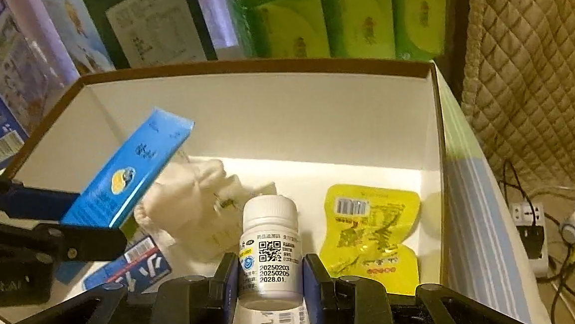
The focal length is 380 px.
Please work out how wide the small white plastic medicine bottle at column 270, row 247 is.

0.9 inches

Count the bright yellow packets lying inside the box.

One yellow packet

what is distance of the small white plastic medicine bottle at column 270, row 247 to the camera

4.9 inches

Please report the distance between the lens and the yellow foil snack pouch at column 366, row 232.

10.8 inches

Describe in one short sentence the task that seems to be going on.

The gripper is moving a small white bottle into or out of a box.

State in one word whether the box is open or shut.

Open

